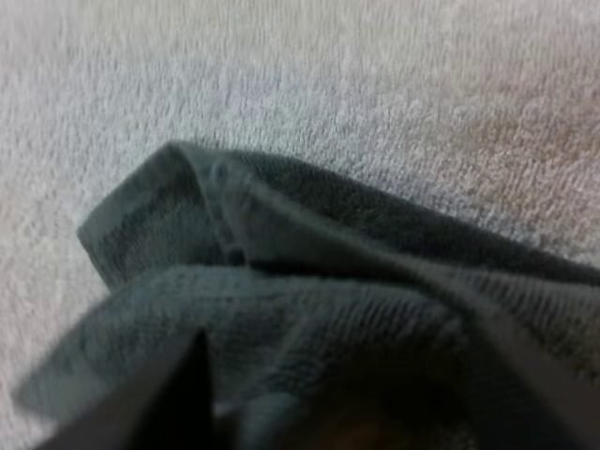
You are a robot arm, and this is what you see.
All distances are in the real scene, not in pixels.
How distant is pixel (453, 180) from pixel (441, 17)? Reply in plain English.
Straight line: 7.6 centimetres.
Taking 10 centimetres as the threshold, is pixel (441, 17) beyond it from the camera?
yes
What's the camera's distance to pixel (147, 137)? Reply in plain English.
Around 28.3 centimetres.
